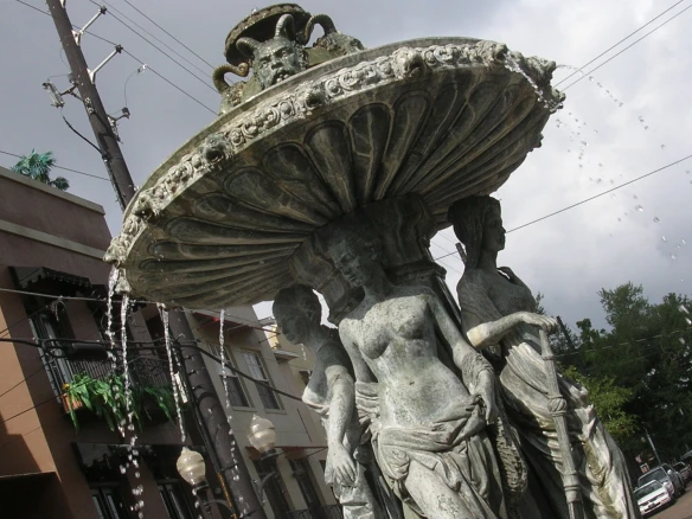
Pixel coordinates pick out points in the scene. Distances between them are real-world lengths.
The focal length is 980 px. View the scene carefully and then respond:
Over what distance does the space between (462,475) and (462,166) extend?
2160mm

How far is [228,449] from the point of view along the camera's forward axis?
40.6ft

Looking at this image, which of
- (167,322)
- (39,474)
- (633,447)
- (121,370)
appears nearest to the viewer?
(167,322)

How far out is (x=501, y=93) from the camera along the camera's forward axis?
19.1 ft

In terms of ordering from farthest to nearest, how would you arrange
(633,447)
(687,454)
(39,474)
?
(687,454) > (633,447) > (39,474)

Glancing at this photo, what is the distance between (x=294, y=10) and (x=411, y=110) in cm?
181

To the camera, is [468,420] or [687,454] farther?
[687,454]

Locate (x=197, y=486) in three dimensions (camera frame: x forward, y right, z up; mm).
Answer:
(14017, -2134, -3256)

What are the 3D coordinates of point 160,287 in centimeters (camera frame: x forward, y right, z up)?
(676, -128, -19)

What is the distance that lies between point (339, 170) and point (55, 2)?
9746 millimetres

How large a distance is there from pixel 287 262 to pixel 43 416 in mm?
12512

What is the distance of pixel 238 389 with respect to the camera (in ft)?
90.0

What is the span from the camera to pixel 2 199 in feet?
66.4

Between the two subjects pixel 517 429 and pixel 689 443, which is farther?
pixel 689 443

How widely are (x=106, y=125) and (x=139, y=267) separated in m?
7.66

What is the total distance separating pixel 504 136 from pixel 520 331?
1316 mm

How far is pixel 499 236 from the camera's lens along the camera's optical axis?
21.8 feet

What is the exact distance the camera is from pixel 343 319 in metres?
6.26

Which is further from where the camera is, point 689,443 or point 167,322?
point 689,443

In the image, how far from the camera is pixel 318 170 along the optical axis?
18.6ft

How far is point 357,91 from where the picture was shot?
515 centimetres

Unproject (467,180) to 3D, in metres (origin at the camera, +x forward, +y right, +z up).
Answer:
(6.95, 0.86, 0.56)

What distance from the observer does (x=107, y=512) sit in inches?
748
